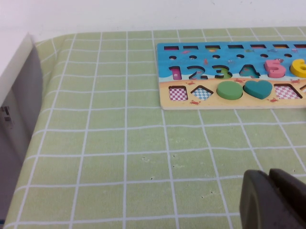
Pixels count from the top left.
- Next, the distance between the green circle seen at 229,89 and the teal heart seen at 258,88.
- I'd say 1.5 inches.
- the teal heart seen at 258,88 broader than 1.9 inches
Return a boolean.
- False
- What's the actual width across the green circle seen at 229,89?
- About 1.3 inches across.
